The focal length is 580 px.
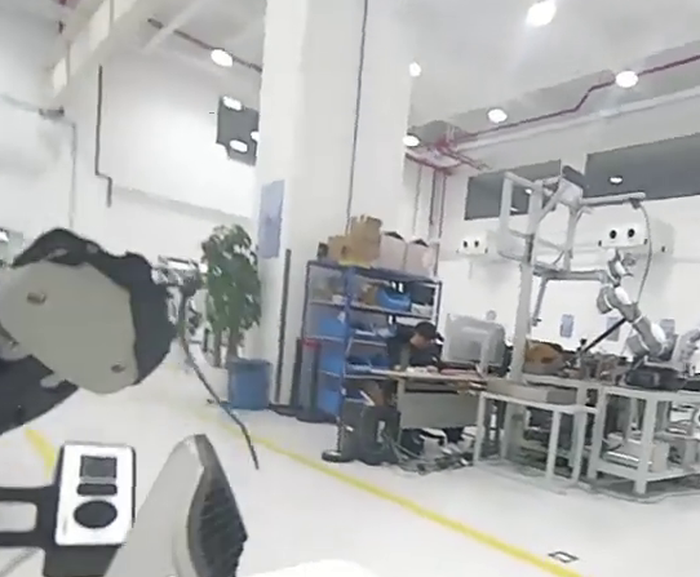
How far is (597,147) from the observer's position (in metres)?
10.120

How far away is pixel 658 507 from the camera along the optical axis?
134.62 inches

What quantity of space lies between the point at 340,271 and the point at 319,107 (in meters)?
1.719

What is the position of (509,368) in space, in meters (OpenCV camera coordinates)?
(1.382, 0.699, 4.759)

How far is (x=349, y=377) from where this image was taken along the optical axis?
17.073 feet

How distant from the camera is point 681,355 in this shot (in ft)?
13.516

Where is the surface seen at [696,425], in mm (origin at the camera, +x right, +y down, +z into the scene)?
(2911, 1125, 4220)

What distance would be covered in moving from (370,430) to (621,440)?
1.935 metres

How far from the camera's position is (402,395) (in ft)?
14.458

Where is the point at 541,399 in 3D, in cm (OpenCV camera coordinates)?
(144.7, 83.9, 408.3)

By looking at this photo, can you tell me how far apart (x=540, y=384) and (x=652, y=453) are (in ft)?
3.396

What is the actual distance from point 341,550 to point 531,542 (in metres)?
1.014

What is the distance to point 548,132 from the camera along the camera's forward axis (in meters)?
10.317

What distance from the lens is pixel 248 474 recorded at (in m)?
3.801

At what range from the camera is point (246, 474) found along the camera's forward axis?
3798mm

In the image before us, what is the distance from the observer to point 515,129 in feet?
34.251
